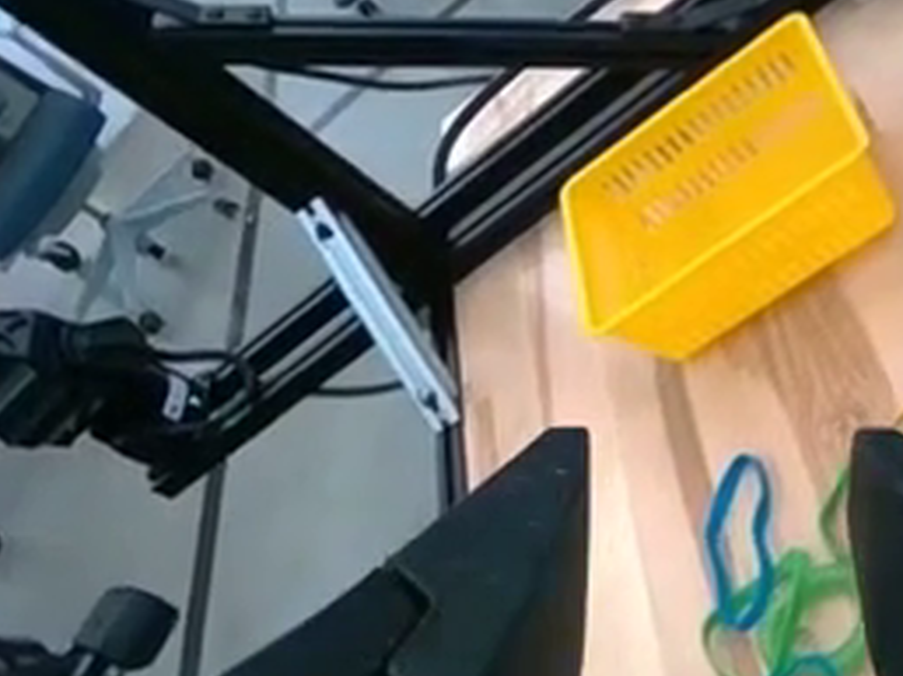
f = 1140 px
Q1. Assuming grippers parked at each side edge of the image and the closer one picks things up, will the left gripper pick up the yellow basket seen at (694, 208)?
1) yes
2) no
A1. 2) no

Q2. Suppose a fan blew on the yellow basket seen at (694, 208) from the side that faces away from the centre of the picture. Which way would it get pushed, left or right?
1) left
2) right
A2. 1) left

